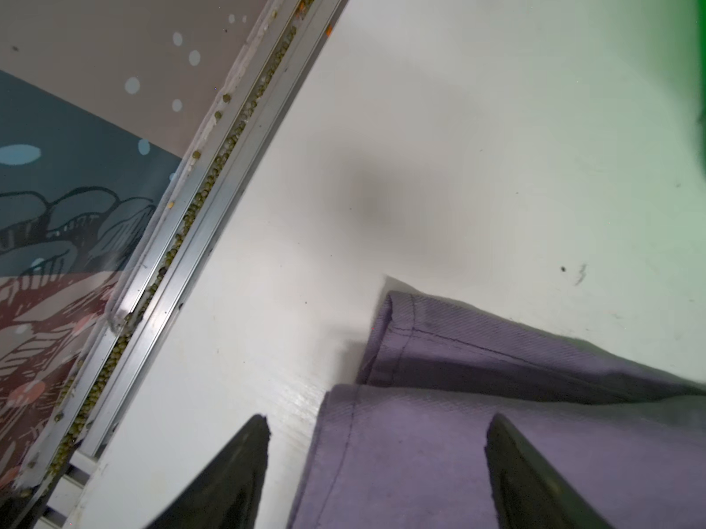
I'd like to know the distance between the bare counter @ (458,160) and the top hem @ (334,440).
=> It's about 15.0cm.
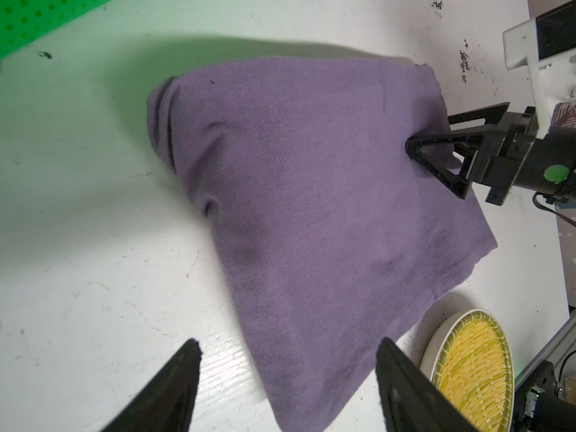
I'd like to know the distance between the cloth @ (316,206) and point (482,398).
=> It's about 36.3cm.
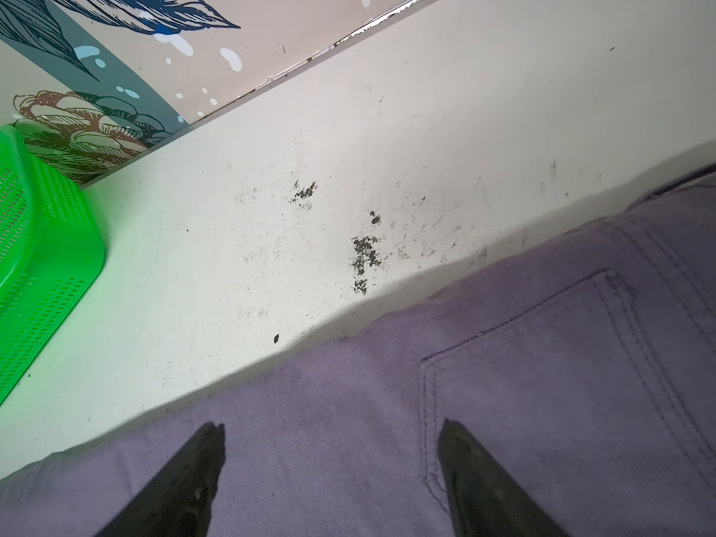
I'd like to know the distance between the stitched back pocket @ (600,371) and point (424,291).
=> It's about 10.6cm.
